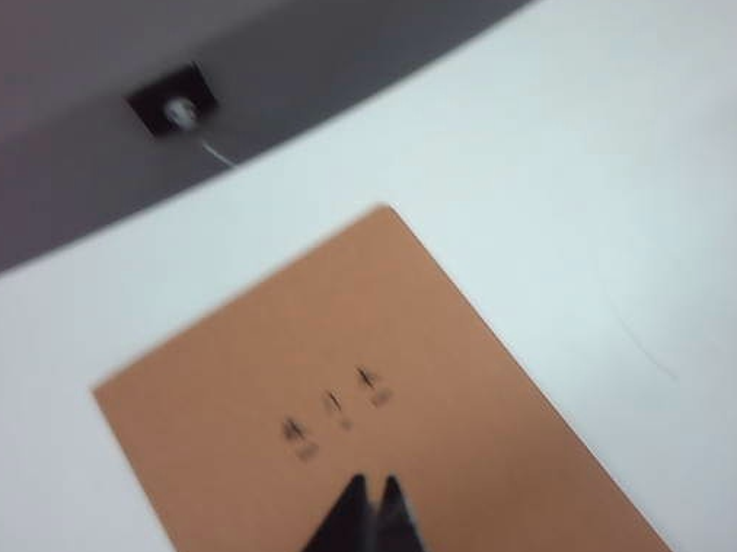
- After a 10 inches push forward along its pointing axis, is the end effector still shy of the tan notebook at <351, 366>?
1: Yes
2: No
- 2: No
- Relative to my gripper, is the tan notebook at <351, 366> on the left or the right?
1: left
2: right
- 1: left
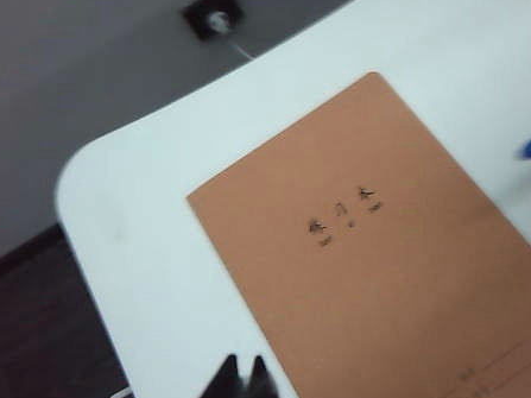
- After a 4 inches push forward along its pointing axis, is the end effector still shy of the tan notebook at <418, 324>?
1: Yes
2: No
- 1: Yes
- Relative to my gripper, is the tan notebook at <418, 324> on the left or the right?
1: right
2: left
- 1: right
